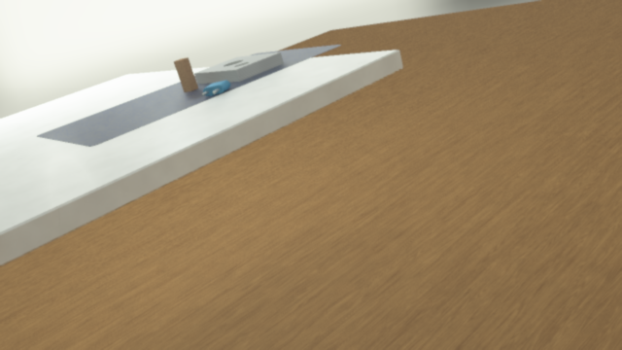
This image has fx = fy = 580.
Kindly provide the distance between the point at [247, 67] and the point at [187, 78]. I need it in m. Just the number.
0.11
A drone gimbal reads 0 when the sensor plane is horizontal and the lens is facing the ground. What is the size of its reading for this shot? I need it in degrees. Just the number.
71
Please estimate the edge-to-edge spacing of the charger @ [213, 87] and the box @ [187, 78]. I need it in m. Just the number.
0.08
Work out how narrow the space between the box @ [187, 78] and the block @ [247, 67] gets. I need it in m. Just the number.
0.03
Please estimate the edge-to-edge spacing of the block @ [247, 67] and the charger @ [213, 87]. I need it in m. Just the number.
0.04
